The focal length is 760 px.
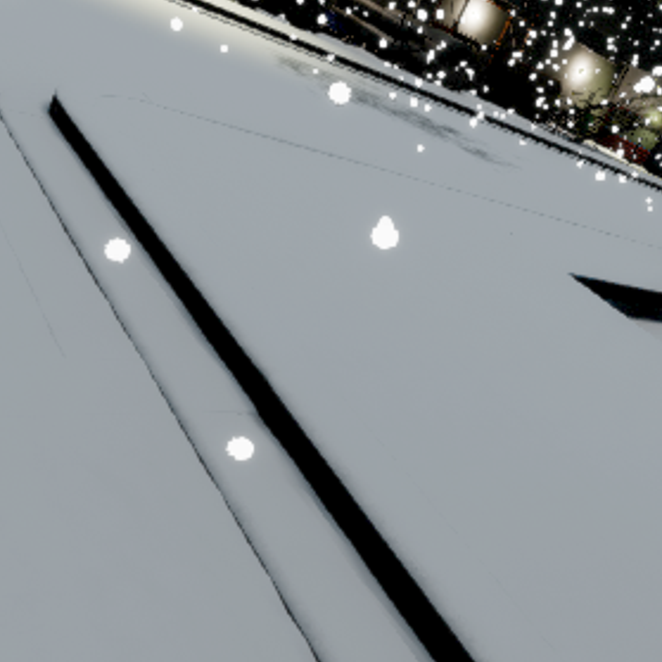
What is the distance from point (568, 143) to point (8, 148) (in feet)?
92.4

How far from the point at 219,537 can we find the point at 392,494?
0.74m

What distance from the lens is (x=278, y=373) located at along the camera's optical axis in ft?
13.4

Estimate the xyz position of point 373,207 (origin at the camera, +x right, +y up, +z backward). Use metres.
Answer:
(0.49, 1.31, -8.05)

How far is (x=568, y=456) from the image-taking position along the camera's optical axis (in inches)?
177

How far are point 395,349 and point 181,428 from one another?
1.58m

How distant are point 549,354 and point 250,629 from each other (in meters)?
3.81

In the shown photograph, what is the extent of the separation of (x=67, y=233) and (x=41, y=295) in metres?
0.94

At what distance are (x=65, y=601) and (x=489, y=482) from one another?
79.3 inches

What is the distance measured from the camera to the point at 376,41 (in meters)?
29.5

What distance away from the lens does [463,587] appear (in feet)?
10.0

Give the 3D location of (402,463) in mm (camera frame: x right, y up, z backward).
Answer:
(371, -652, -3786)

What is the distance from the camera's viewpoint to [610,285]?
961 cm

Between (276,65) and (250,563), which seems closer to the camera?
(250,563)

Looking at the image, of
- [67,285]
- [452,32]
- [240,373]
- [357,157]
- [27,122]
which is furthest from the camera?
[452,32]

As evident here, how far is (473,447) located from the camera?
4.18 m

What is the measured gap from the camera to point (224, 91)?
1180 centimetres

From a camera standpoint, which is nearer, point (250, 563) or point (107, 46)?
point (250, 563)

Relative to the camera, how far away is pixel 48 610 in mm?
2776

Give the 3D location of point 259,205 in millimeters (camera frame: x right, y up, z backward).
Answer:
(-552, 1075, -6638)

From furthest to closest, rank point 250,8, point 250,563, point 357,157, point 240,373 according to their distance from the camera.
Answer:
1. point 250,8
2. point 357,157
3. point 240,373
4. point 250,563

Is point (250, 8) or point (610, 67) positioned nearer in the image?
point (250, 8)

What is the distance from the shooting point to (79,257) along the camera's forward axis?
516cm
